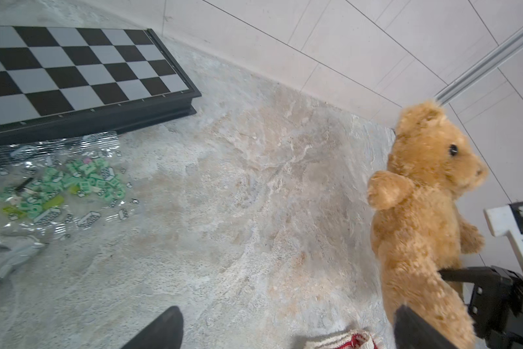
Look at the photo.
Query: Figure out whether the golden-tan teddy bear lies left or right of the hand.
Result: right
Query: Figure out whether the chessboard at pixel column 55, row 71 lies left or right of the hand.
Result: left
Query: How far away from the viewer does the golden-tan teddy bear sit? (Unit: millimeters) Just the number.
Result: 258
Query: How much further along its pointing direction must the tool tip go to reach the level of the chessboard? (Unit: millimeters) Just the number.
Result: 209
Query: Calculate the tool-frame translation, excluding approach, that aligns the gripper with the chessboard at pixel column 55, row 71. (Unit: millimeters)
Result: 248 left, 91 up
